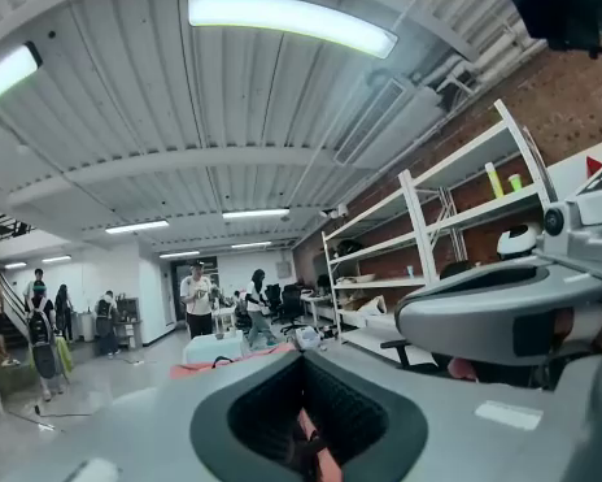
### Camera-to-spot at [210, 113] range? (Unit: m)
roughly 1.75 metres

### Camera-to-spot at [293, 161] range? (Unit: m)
roughly 2.51 metres

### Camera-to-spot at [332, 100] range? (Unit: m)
roughly 1.85 metres

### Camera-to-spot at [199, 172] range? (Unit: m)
roughly 2.67 metres

